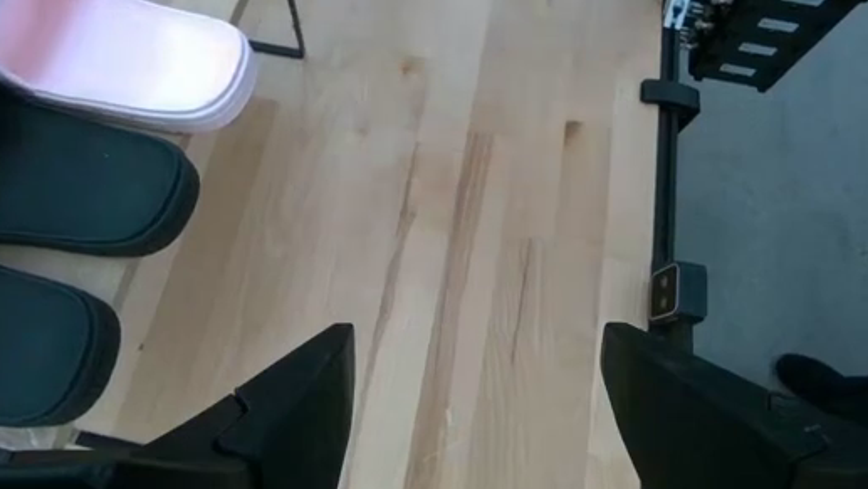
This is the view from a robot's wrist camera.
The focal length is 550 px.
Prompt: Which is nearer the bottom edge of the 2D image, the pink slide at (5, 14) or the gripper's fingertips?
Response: the gripper's fingertips

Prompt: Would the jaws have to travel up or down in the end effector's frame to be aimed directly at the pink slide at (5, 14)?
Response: up

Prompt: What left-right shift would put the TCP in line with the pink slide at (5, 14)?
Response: 26.4 cm to the left

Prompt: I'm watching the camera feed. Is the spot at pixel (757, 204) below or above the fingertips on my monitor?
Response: above

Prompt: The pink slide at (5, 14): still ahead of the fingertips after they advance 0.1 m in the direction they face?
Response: yes

